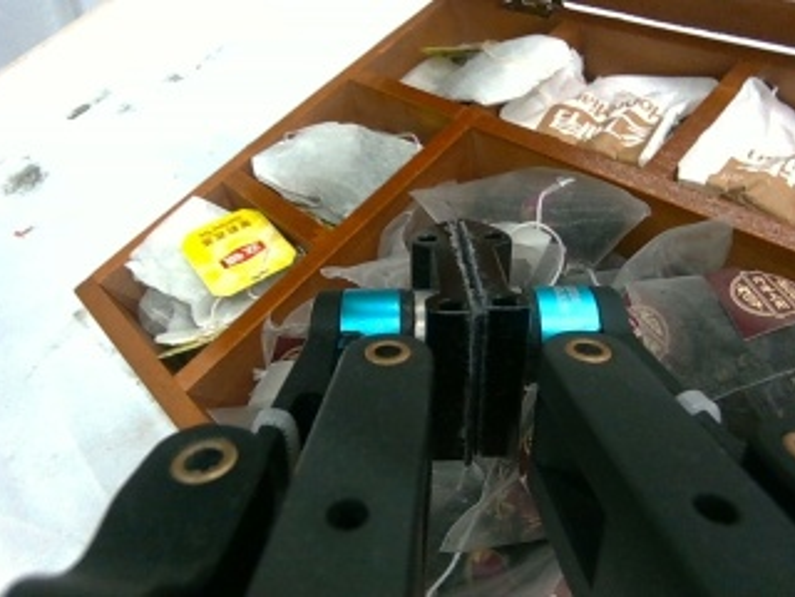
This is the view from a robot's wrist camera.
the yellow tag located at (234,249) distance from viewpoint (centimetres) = 17
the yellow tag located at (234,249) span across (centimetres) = 3
